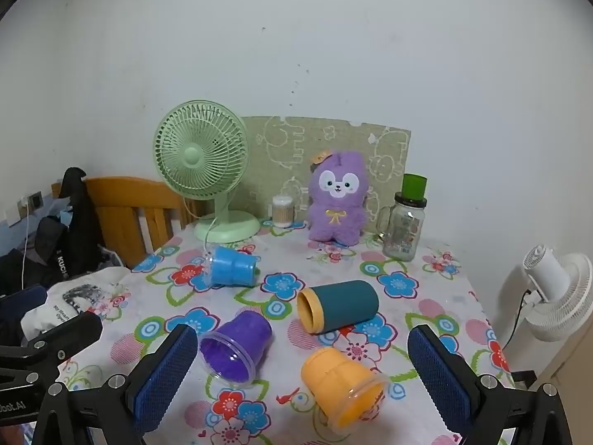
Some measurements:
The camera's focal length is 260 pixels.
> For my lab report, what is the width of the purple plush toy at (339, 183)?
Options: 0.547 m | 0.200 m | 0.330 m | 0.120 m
0.120 m
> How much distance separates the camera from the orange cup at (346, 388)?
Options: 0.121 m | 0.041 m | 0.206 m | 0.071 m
0.206 m
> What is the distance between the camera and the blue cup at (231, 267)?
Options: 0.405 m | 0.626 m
0.405 m
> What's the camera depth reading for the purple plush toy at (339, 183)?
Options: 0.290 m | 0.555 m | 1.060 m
0.555 m
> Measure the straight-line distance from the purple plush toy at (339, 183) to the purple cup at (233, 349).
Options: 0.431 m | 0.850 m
0.431 m
